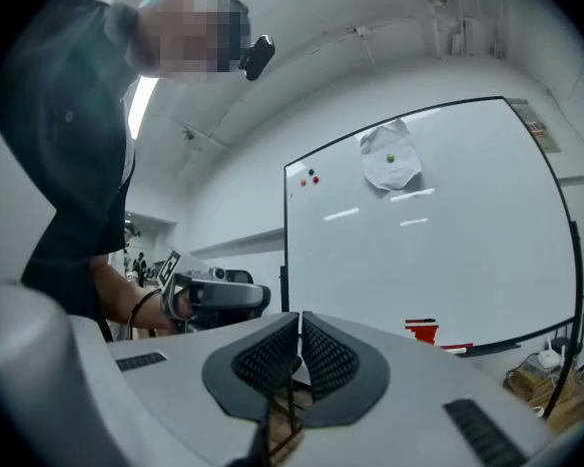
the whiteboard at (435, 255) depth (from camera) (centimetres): 35
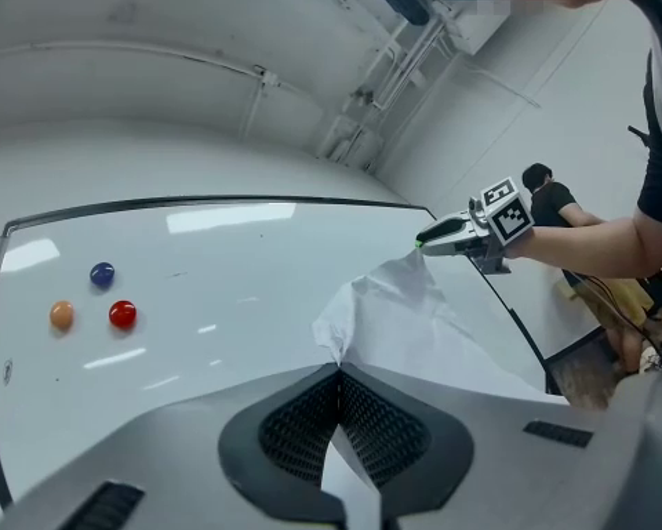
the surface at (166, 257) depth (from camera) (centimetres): 22
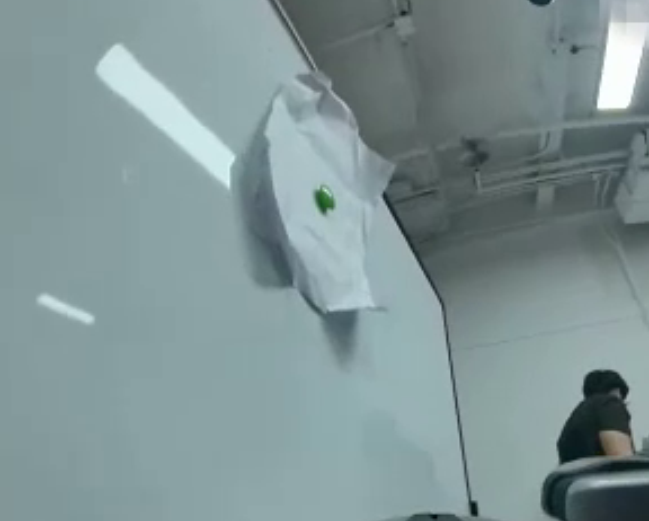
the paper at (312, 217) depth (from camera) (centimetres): 36
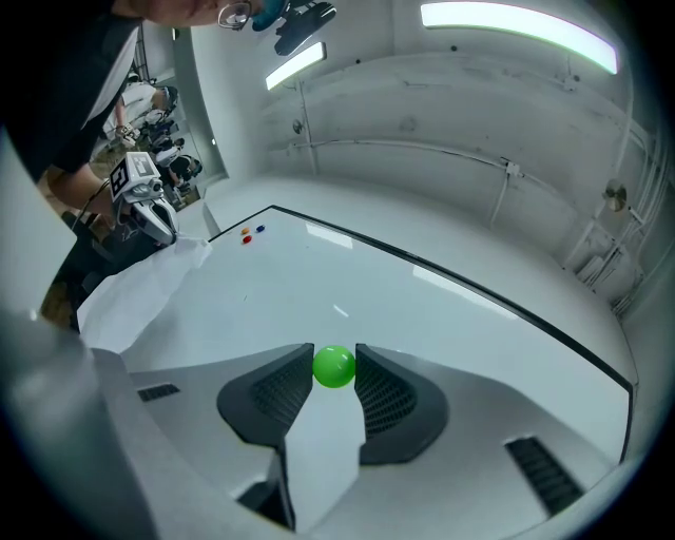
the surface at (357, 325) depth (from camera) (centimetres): 20
